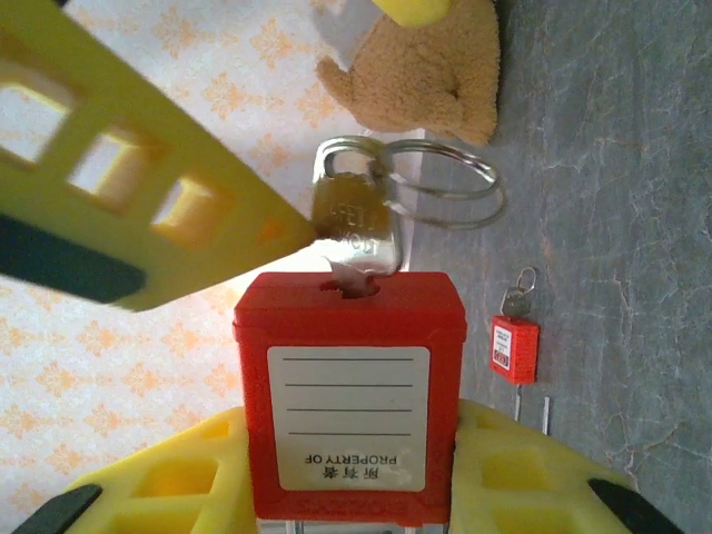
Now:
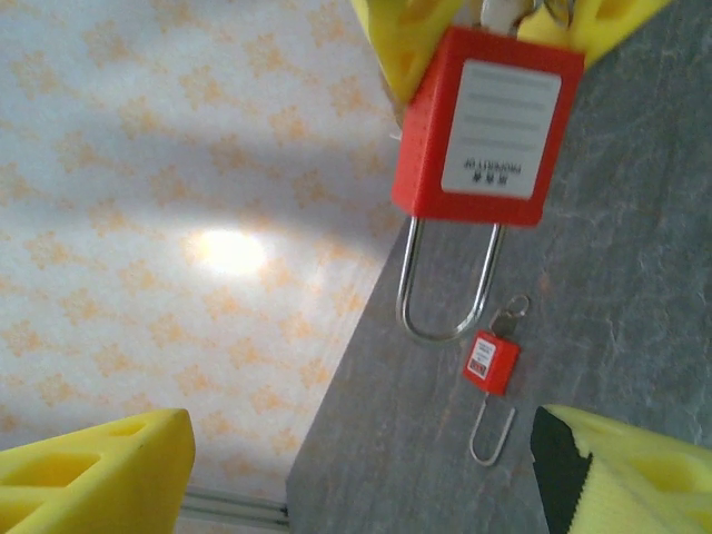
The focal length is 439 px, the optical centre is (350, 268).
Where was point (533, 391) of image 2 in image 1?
[561, 373]
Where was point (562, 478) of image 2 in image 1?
on the gripper
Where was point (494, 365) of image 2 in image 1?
[515, 353]
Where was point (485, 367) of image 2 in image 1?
[507, 357]
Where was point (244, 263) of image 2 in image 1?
hidden
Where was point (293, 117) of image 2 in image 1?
[271, 144]
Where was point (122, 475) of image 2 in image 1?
on the gripper
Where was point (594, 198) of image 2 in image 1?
[572, 140]
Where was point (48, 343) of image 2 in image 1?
[125, 418]
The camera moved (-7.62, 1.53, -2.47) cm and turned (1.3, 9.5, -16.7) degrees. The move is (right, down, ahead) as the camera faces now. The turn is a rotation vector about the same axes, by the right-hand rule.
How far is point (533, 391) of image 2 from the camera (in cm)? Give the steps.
In image 1: (561, 373)
Lens distortion: small
Without the rotation = (561, 373) rotated by (-1.3, -9.5, 16.7) degrees = (442, 421)
Shift in x = 442 - 533 = -91 px
Pixels from centre = 442 - 350 = 92 px
Depth = (focal length * move right - pixels from centre * move ahead) / shift = (439 * (-7.62) - 92 * (-2.47)) / (-91) = (-3345.18 - (-227.24)) / (-91) = -3117.94 / (-91) = 34.3 cm
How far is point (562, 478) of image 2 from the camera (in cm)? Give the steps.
In image 1: it moves with the camera, so can't triangulate
Estimated depth ~ 7.7 cm
